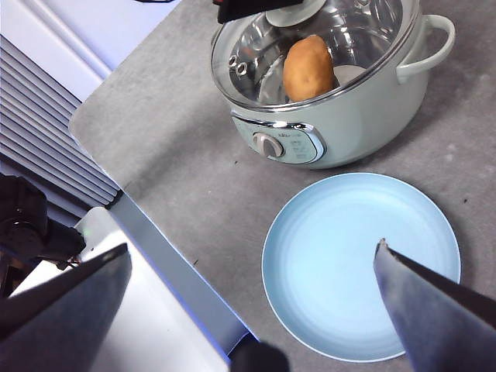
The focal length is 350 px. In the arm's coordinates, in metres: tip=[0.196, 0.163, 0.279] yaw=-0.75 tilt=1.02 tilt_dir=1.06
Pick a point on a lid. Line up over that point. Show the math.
Lid: pixel (362, 31)
Going straight down, the gripper lands at: (349, 358)
Gap right in the picture ≈ 0.080 m
Gap up in the picture ≈ 0.374 m
Picture right, in the arm's axes = (cos(yaw), sin(yaw)) = (cos(-0.75), sin(-0.75)) = (0.732, -0.682)
Picture up, in the arm's axes = (-sin(yaw), cos(yaw)) = (0.682, 0.732)
Move = gap right × picture right + gap up × picture up = 0.080 × (0.732, -0.682) + 0.374 × (0.682, 0.732) = (0.314, 0.219) m
Target = tip + move = (0.196, 0.163) + (0.314, 0.219) = (0.510, 0.382) m
Length of the move = √(0.314² + 0.219²) = 0.383 m
Lined up before the move (within 0.02 m)? 0.383 ≥ 0.02, so no
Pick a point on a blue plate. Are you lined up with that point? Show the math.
Blue plate: pixel (324, 235)
Going straight down, the gripper lands at: (349, 358)
Gap right in the picture ≈ -0.010 m
Gap up in the picture ≈ 0.131 m
Picture right, in the arm's axes = (cos(yaw), sin(yaw)) = (cos(-0.75), sin(-0.75)) = (0.732, -0.682)
Picture up, in the arm's axes = (-sin(yaw), cos(yaw)) = (0.682, 0.732)
Move = gap right × picture right + gap up × picture up = -0.010 × (0.732, -0.682) + 0.131 × (0.682, 0.732) = (0.082, 0.103) m
Target = tip + move = (0.196, 0.163) + (0.082, 0.103) = (0.278, 0.266) m
Length of the move = √(0.082² + 0.103²) = 0.132 m
Lined up (within 0.02 m)? 0.132 ≥ 0.02, so no
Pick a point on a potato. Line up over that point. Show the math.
Potato: pixel (307, 71)
Going straight down, the gripper lands at: (349, 358)
Gap right in the picture ≈ 0.007 m (measured in the arm's xy plane; from this camera angle, the point appears left of the landing spot)
Gap up in the picture ≈ 0.288 m
Picture right, in the arm's axes = (cos(yaw), sin(yaw)) = (cos(-0.75), sin(-0.75)) = (0.732, -0.682)
Picture up, in the arm's axes = (-sin(yaw), cos(yaw)) = (0.682, 0.732)
Move = gap right × picture right + gap up × picture up = 0.007 × (0.732, -0.682) + 0.288 × (0.682, 0.732) = (0.202, 0.206) m
Target = tip + move = (0.196, 0.163) + (0.202, 0.206) = (0.398, 0.369) m
Length of the move = √(0.202² + 0.206²) = 0.289 m
Lined up before the move (within 0.02 m)? 0.289 ≥ 0.02, so no
